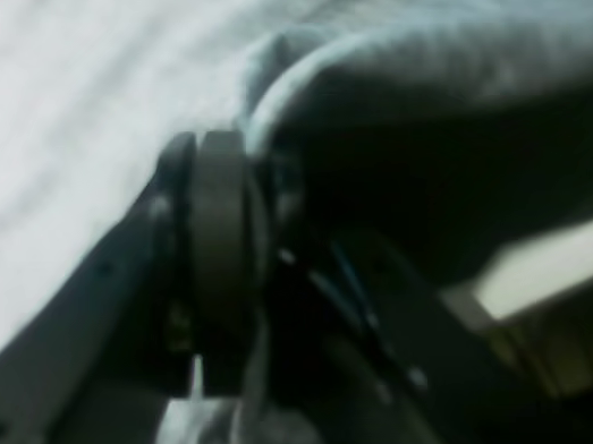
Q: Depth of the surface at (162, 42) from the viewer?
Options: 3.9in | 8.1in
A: 8.1in
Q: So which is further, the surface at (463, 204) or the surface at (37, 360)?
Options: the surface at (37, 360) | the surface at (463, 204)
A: the surface at (463, 204)
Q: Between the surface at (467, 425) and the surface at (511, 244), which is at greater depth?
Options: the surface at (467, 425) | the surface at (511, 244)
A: the surface at (511, 244)
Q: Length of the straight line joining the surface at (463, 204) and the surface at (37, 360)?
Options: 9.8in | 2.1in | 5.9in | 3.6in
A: 3.6in
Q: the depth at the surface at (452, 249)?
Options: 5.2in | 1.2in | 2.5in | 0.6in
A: 5.2in
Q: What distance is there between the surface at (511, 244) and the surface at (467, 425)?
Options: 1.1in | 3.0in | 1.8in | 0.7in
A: 3.0in
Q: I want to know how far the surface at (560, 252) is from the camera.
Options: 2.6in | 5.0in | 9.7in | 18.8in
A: 5.0in
